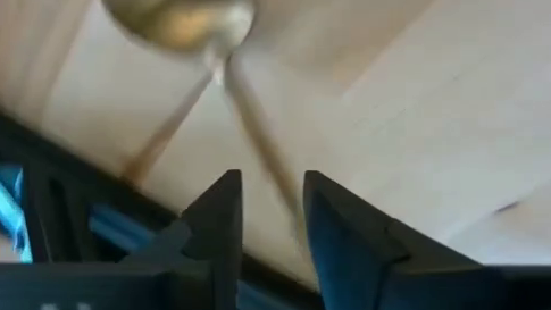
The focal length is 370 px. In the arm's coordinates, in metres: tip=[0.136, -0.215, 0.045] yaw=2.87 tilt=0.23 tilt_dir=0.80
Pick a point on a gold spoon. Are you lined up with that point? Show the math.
Gold spoon: pixel (176, 7)
Spot straight below the gripper: (284, 93)
Offset right in the image: about -0.044 m
Offset up in the image: about 0.038 m
Image right, in the arm's axes = (cos(yaw), sin(yaw)) = (cos(2.87), sin(2.87)) = (-0.963, 0.268)
Image up, in the arm's axes = (-sin(yaw), cos(yaw)) = (-0.268, -0.963)
Move = offset right * image right + offset up * image up = -0.044 * (-0.963, 0.268) + 0.038 * (-0.268, -0.963) = (0.032, -0.048) m
New position = tip + move = (0.136, -0.215) + (0.032, -0.048) = (0.168, -0.263) m
Distance to move = sqrt(0.032^2 + (-0.048)^2) = 0.058 m
Lined up (within 0.02 m)? 0.058 >= 0.02, so no
